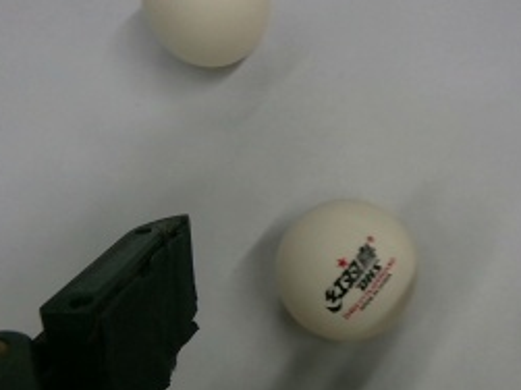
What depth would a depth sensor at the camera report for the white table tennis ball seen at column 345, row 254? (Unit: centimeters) 11.2
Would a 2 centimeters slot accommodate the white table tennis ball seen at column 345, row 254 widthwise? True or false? False
